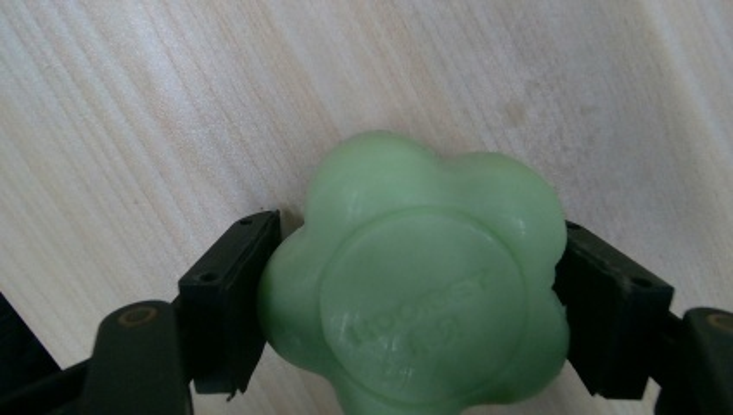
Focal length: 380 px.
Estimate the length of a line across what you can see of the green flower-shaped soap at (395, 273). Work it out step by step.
Actual size ≈ 5.1 cm
Opposite edges: (263, 273), (554, 273)
Size in pixels = 554 - 263 = 291 px
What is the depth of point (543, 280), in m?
0.062
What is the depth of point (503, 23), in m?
0.091
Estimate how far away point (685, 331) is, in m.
0.061
